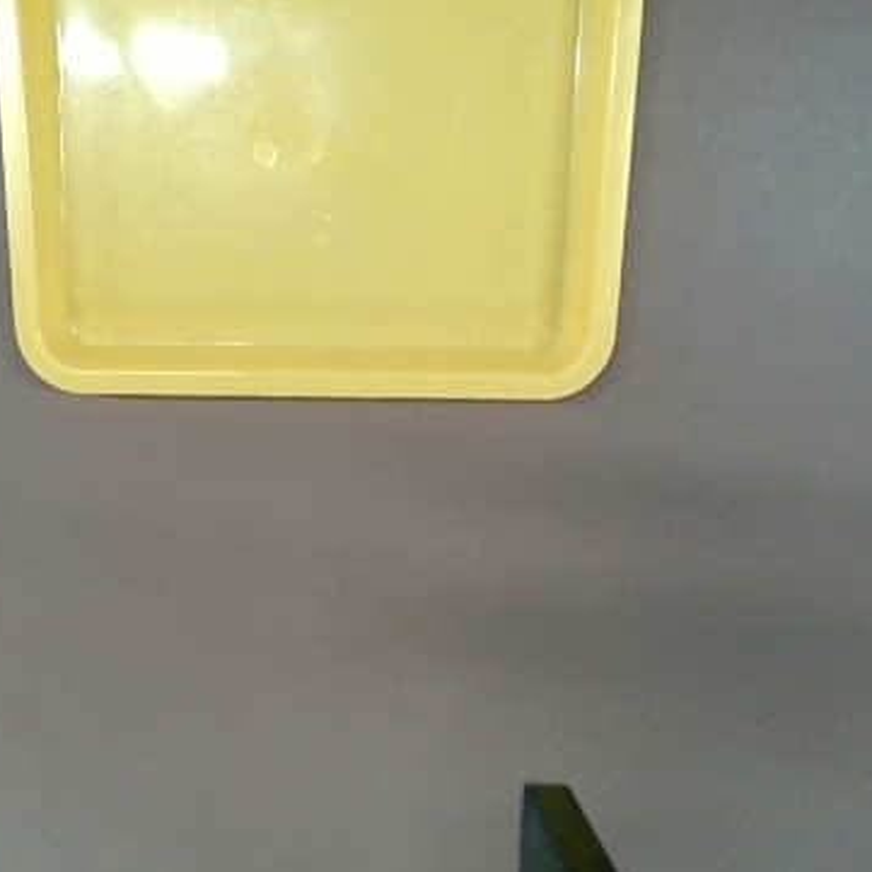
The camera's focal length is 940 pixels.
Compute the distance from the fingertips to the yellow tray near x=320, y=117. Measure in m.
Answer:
~0.433 m
